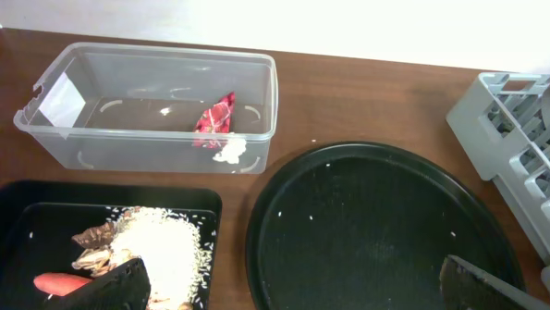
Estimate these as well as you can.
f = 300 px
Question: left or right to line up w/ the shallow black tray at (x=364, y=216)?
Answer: For the shallow black tray at (x=364, y=216), it's right.

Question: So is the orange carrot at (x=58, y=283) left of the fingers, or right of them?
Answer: Left, as far as I can tell.

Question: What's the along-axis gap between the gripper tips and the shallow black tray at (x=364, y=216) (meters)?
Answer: About 0.296 meters along the axis.

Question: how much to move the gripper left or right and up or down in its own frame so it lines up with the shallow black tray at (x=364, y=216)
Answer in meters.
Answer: Go 0.100 meters right and 0.187 meters down.

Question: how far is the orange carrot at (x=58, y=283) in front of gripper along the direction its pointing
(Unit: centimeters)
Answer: 15.7 centimeters more.

